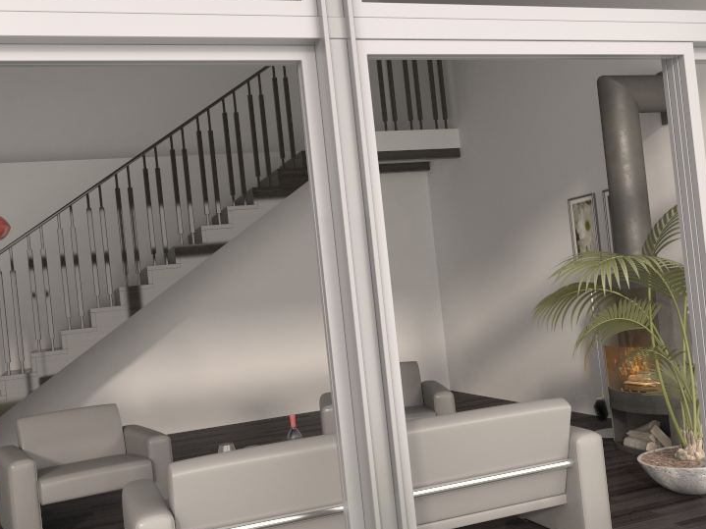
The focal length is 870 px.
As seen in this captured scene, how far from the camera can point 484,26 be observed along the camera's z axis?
11.0 ft

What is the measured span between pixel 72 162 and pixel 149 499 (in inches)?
255

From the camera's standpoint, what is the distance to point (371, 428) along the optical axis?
10.3ft

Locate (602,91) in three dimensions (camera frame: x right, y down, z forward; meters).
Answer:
(1.72, -1.19, 5.93)

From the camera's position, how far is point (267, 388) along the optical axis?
9.84 meters

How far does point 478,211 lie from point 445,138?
92cm

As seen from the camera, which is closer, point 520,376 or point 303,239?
point 520,376

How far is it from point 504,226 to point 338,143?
594cm

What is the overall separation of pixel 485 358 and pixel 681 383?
15.8ft

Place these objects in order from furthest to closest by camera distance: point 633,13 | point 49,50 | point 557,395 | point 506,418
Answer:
point 557,395
point 506,418
point 633,13
point 49,50

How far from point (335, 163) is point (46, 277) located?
588 centimetres

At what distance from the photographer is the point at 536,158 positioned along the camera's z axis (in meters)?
8.10

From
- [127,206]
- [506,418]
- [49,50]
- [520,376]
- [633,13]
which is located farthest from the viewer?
[127,206]

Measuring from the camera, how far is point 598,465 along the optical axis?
12.9 feet

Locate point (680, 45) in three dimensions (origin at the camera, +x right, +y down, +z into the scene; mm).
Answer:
(1407, -941, 3663)

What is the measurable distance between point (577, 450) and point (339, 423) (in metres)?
1.34

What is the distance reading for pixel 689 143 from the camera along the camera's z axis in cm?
368

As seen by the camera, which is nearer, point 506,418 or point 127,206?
point 506,418

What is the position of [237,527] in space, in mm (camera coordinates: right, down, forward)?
(-459, 1047, 3485)

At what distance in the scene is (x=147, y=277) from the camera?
856 cm

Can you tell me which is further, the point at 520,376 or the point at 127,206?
the point at 127,206

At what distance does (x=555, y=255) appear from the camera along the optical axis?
793cm

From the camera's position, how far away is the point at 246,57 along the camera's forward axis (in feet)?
10.4
